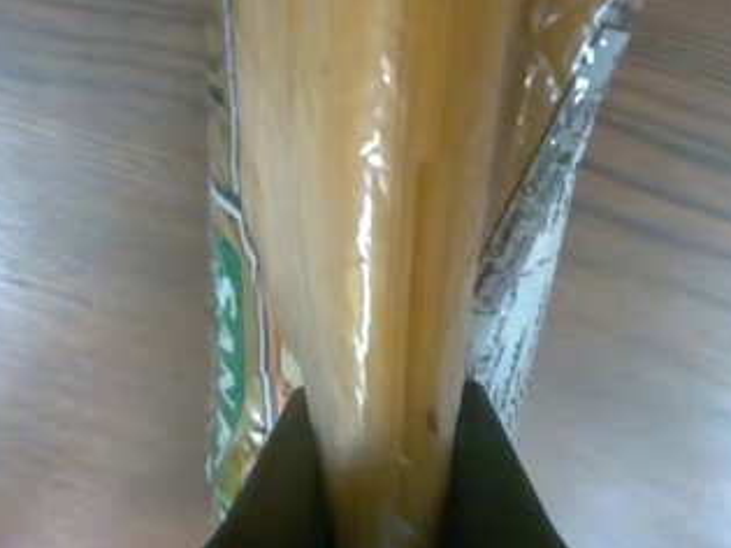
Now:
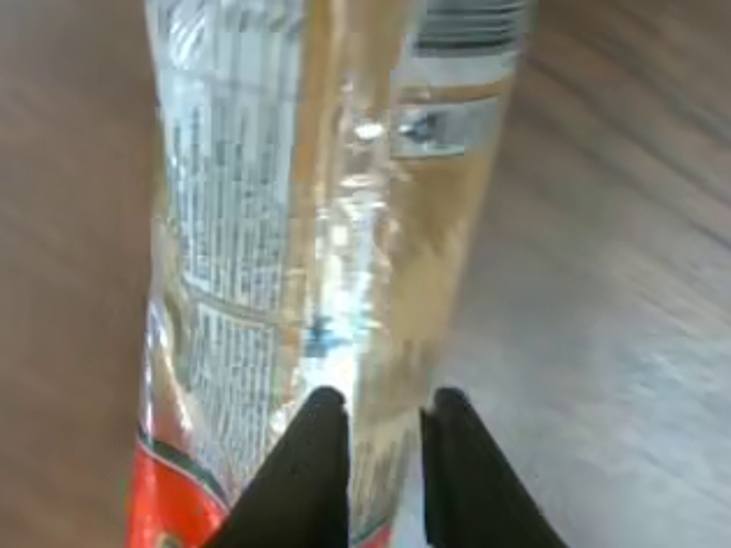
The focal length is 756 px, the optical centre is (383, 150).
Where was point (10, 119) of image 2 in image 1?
[79, 329]
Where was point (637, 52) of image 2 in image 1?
[631, 114]
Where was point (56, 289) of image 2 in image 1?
[151, 490]
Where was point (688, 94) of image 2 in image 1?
[693, 140]
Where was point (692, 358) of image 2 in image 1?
out of view
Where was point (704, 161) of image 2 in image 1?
out of view
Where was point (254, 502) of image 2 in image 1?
on the gripper
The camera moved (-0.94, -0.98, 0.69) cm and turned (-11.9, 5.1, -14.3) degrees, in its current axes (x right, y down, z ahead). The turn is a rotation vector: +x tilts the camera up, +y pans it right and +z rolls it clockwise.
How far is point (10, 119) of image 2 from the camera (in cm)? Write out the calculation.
Match in image 1: (79, 329)
Lens distortion: small
With the camera's turn undone = (79, 329) rotated by (11.9, -5.1, 14.3) degrees = (-12, 84)
Shift in y = 84 - 119 = -35 px
Pixels from centre = 84 - 150 = -66 px
Depth = (focal length · move down - pixels from centre · move ahead) / shift = (756 · (-0.98) - (-66) · 0.69) / (-35) = (-740.88 - (-45.54)) / (-35) = -695.34 / (-35) = 19.9 cm
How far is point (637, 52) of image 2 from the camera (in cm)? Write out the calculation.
Match in image 1: (631, 114)
Lens distortion: small
With the camera's turn undone = (631, 114) rotated by (11.9, -5.1, 14.3) degrees = (584, 12)
Shift in x = 584 - 637 = -53 px
Pixels from centre = 584 - 383 = 201 px
Depth = (focal length · move right - pixels from centre · move ahead) / shift = (756 · (-0.94) - 201 · 0.69) / (-53) = (-710.64 - 138.69) / (-53) = -849.33 / (-53) = 16.0 cm
